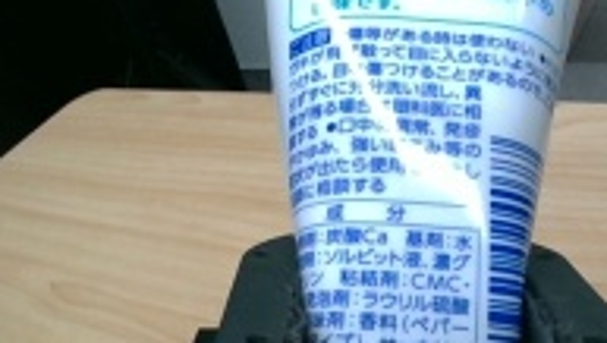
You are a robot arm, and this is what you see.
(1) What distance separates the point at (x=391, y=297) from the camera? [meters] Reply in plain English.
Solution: The point at (x=391, y=297) is at a depth of 0.081 meters.
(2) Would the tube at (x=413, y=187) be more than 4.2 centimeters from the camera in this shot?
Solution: Yes
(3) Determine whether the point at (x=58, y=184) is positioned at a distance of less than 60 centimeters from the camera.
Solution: Yes
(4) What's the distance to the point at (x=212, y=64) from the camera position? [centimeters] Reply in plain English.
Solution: The camera sees the point at (x=212, y=64) at a depth of 135.5 centimeters.
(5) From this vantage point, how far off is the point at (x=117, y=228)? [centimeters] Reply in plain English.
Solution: Looking through the camera, the point at (x=117, y=228) is about 38.0 centimeters away.
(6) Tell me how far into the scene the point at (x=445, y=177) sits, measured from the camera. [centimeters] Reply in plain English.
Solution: The point at (x=445, y=177) sits 8.3 centimeters from the camera.
